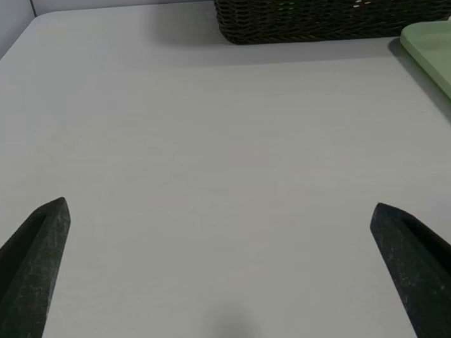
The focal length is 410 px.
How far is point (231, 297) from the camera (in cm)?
21.0
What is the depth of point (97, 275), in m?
0.227
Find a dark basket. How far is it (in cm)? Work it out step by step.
Position in the image: (262, 18)
Endpoints: (217, 18), (444, 18)
Span in pixels = 444 − 217 = 227 px
Physical span ≈ 23.0 cm
Distance = focal length × physical span ÷ span in pixels = 410 × 23.0 ÷ 227 = 41.5 cm
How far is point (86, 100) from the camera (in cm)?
37.2
